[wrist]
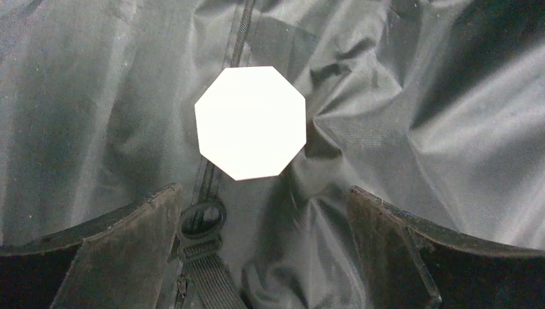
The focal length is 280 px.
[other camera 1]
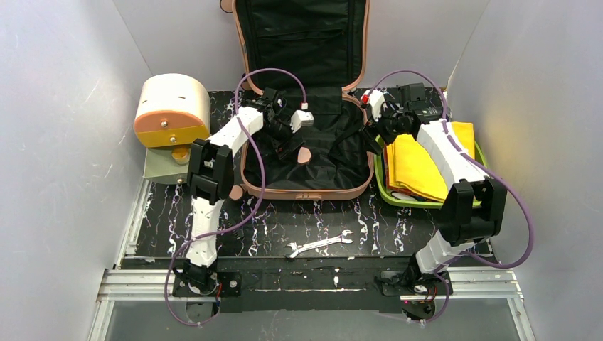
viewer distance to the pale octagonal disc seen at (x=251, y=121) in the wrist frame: 0.16 metres.
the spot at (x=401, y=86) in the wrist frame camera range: 0.18 metres.
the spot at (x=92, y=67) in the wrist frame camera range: 0.15 metres.
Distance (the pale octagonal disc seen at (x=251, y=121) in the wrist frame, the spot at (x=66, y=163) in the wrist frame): 0.11 metres.
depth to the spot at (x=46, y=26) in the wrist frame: 0.14 metres.
